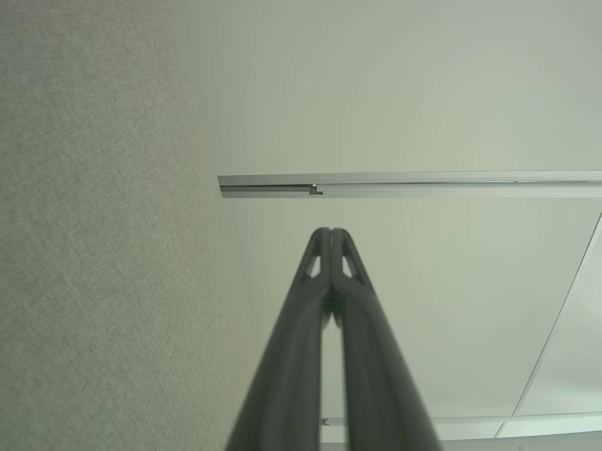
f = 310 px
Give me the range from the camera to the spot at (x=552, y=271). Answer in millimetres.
813mm
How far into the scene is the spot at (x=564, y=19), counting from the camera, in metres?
0.532m
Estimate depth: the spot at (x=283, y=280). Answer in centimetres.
89.8cm
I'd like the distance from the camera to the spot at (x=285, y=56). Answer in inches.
24.6in
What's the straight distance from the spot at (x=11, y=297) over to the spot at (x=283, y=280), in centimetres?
75.2cm
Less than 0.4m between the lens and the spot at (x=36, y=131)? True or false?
True
